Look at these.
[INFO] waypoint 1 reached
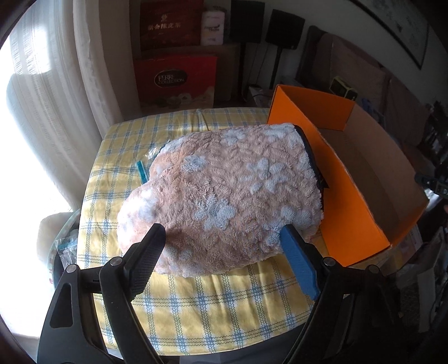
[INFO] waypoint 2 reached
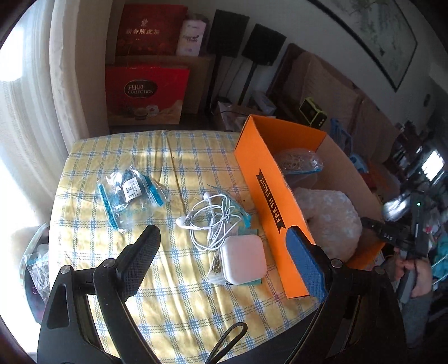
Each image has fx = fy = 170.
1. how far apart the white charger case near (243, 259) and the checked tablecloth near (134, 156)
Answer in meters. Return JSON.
{"answer_m": 0.241}
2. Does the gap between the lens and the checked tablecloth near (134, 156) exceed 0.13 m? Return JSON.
{"answer": true}
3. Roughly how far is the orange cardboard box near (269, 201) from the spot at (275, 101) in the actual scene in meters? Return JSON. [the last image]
{"answer_m": 0.927}
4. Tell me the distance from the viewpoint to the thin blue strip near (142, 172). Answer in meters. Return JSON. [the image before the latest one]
{"answer_m": 0.237}
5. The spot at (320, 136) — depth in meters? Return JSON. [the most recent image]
{"answer_m": 0.377}
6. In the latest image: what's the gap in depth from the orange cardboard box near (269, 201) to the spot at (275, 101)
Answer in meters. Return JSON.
{"answer_m": 0.720}
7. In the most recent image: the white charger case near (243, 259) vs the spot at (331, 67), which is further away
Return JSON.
{"answer": "spot at (331, 67)"}
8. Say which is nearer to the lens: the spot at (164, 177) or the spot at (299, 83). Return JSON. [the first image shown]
{"answer": "spot at (164, 177)"}
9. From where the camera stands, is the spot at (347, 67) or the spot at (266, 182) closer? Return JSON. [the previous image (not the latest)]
{"answer": "spot at (266, 182)"}
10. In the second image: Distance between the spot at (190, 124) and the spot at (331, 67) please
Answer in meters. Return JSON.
{"answer_m": 1.039}
